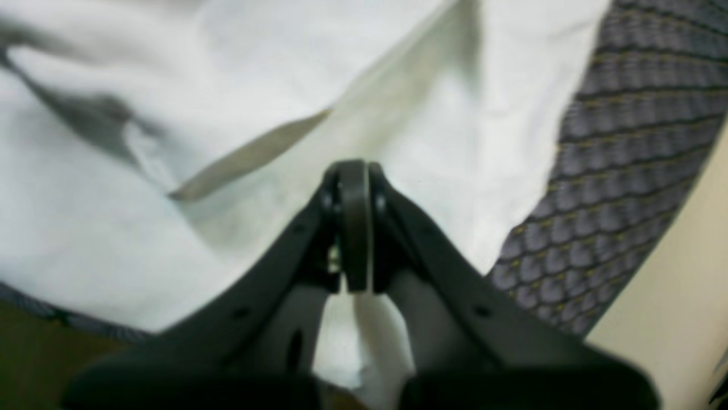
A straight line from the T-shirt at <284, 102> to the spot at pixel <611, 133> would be 24.9 cm long.
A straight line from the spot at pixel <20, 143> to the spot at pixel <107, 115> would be 2.9 cm long.
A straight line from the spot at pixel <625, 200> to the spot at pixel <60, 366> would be 39.9 cm long.
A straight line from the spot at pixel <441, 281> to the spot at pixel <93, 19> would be 14.3 cm long.
